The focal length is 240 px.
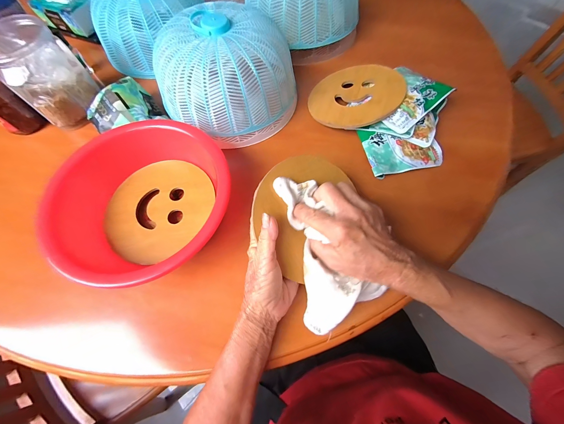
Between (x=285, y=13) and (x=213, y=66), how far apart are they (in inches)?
8.25

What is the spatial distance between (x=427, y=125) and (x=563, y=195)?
1244mm

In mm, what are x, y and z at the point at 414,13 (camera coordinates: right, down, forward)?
(321, -480, 586)

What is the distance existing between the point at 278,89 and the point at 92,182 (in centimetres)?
30.8

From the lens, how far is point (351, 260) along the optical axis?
0.809ft

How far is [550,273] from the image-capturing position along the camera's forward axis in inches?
47.97

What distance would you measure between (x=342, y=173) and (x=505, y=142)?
293 mm

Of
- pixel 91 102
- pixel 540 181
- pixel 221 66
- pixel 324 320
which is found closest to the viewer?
pixel 324 320

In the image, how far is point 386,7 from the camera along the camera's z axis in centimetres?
60.6

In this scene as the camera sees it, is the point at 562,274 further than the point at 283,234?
Yes

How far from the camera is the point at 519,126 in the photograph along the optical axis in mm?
912

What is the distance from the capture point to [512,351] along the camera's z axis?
0.246m

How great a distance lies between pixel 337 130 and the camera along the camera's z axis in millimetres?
418

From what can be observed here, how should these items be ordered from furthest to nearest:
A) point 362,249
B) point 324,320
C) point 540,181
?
point 540,181 → point 324,320 → point 362,249

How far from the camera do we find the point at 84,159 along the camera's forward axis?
1.097 ft

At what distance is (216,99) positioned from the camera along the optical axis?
14.00 inches

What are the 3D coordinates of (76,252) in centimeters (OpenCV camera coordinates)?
(-25.4, 5.1, 29.8)

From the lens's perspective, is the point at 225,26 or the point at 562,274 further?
the point at 562,274

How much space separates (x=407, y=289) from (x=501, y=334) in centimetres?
10.6

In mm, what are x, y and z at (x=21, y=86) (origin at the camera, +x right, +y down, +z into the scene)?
(-407, -195, 378)

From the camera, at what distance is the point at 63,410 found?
1.769 ft

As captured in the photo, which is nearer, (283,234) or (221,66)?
(283,234)

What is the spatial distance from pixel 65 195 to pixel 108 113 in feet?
0.492
